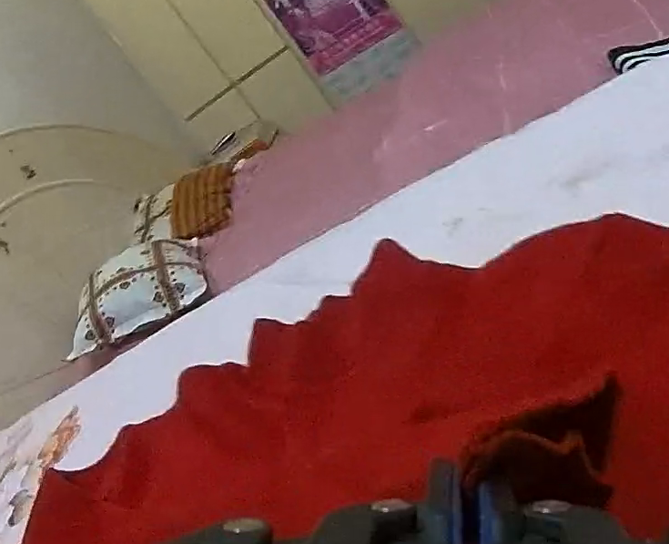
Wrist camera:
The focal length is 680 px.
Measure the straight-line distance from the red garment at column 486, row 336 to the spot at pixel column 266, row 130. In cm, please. That's roughly 262 cm.
